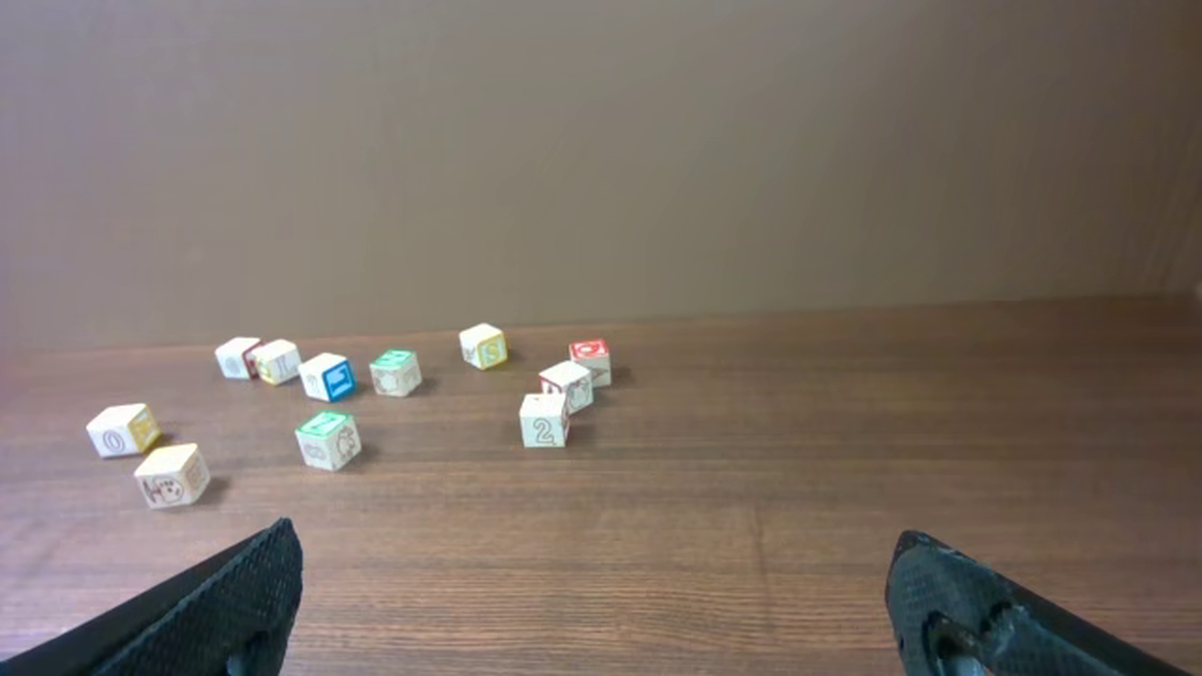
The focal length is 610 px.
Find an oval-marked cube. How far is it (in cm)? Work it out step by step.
Position in the image: (173, 470)
Opposite edges: (160, 449), (185, 504)
Apparent size = sqrt((185 - 160)^2 + (504 - 449)^2) = 60 px
True size ≈ 4.2 cm
Depth = focal length * true size / apparent size = 610 * 4.2 / 60 = 42.7 cm
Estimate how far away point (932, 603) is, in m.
0.083
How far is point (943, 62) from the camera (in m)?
0.520
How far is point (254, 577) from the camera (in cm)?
8.2
